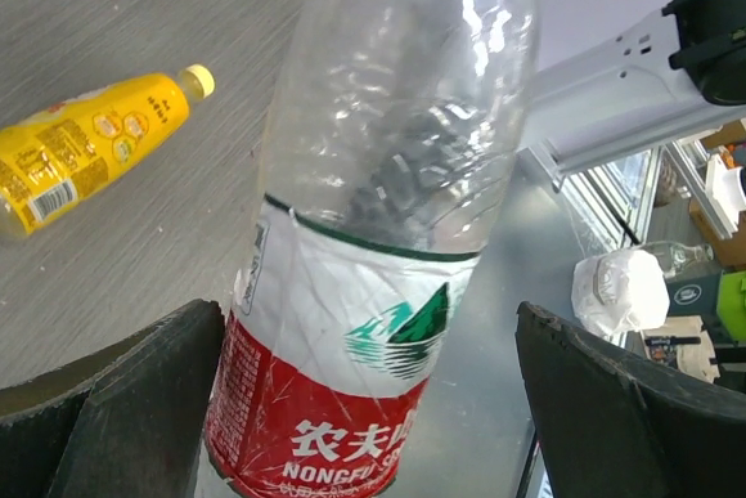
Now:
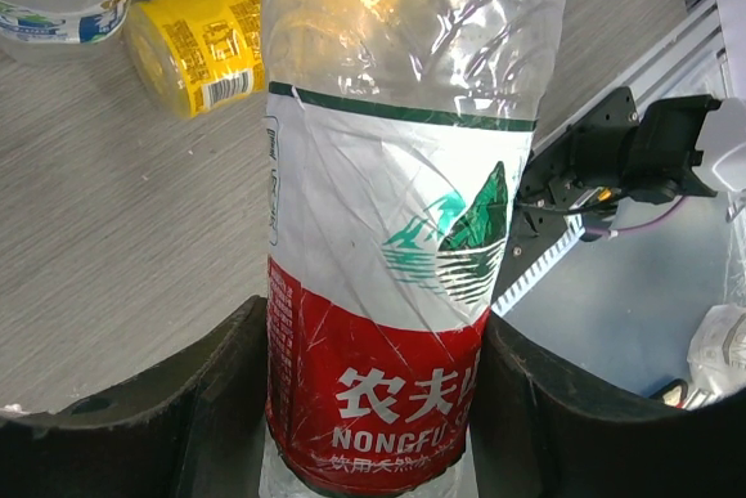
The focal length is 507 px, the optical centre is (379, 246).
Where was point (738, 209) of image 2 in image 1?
[562, 179]
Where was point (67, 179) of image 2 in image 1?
out of view
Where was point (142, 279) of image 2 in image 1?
hidden
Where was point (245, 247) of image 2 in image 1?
[120, 336]
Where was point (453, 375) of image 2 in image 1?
moved
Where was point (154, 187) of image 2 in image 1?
[15, 308]
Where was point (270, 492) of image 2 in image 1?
moved
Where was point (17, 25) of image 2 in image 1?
out of view
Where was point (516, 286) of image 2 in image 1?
hidden
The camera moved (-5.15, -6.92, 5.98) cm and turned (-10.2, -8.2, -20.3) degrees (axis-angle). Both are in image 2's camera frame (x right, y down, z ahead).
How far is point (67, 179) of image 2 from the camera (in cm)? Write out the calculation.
In image 1: out of view, so can't triangulate
Estimated depth: about 31.2 cm
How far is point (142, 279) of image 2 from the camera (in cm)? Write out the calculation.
In image 1: hidden, so can't triangulate
Estimated depth: about 34.4 cm
